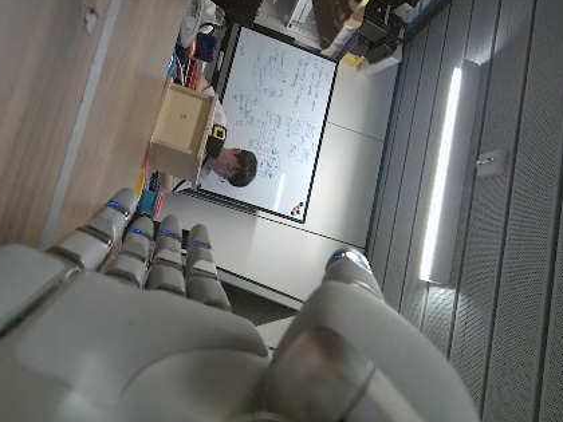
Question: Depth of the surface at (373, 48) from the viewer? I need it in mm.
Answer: 2332 mm from the camera.

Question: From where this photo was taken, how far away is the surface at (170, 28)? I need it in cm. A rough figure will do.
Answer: About 45 cm.

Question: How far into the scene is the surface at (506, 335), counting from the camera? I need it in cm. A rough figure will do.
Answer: 146 cm or so.

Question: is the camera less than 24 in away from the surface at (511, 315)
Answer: No

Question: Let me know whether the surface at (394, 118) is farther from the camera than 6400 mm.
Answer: No

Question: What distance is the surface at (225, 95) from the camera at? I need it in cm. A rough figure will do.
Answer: Looks like 203 cm.

